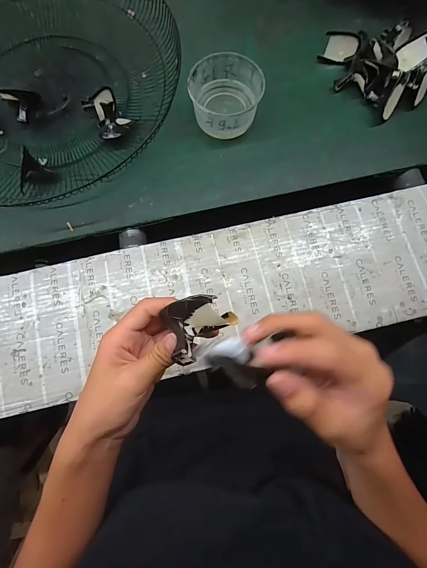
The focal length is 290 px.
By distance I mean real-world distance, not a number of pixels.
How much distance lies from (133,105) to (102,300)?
0.356m

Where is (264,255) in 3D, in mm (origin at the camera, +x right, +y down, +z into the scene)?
(77, -42, 439)

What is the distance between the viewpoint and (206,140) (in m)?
0.506

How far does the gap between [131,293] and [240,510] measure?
290 millimetres

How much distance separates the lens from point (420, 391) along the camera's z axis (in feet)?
1.642

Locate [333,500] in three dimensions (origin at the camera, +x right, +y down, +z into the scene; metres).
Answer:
(0.124, 0.224, 0.301)

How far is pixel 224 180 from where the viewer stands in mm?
491

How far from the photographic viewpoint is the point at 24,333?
1.356 feet

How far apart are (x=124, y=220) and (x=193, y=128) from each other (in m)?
0.203

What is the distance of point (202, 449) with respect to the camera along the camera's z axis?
1.164 feet

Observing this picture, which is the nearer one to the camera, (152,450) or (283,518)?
(283,518)

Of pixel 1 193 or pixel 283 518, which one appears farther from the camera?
pixel 1 193

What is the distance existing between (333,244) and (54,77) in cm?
55.8

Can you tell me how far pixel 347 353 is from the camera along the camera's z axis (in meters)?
0.185

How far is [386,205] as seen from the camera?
463 millimetres

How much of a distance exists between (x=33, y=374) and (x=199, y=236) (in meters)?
0.305

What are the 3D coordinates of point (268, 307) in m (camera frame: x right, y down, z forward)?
(0.080, 0.034, 0.422)

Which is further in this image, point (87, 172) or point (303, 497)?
point (87, 172)

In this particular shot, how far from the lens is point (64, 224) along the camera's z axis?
47.5cm

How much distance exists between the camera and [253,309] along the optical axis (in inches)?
16.61

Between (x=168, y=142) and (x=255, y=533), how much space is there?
53.7cm

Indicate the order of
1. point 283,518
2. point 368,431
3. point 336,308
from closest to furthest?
point 368,431, point 283,518, point 336,308

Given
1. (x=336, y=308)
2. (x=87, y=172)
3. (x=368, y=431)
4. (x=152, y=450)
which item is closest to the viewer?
(x=368, y=431)
